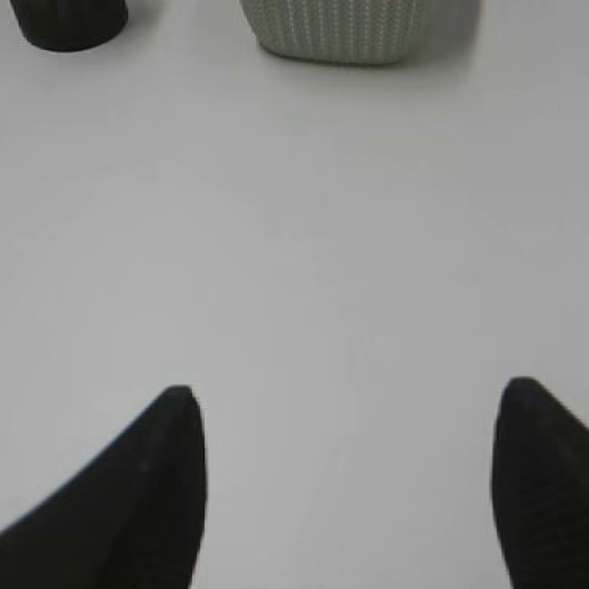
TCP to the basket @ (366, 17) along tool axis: 421 millimeters
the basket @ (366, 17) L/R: right
